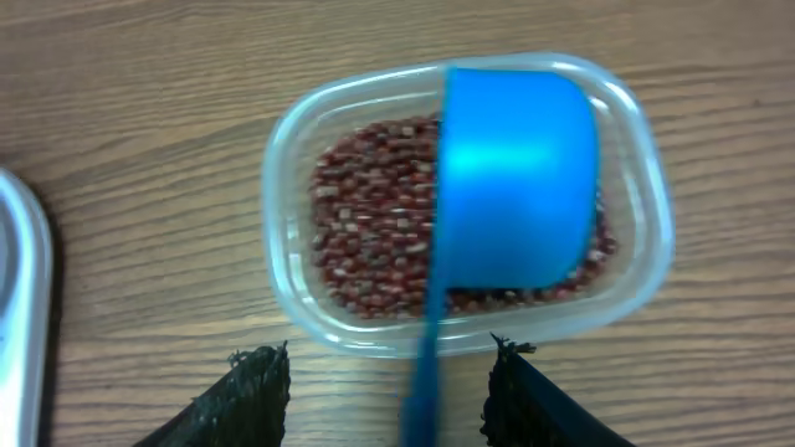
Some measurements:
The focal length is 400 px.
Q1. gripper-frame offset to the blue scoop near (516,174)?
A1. 3.7 cm to the right, 3.3 cm up and 4.7 cm forward

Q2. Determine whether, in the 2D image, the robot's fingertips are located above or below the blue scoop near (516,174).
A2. Below

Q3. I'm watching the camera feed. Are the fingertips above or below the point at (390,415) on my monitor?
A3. Above

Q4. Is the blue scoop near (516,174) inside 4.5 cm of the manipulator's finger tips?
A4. No

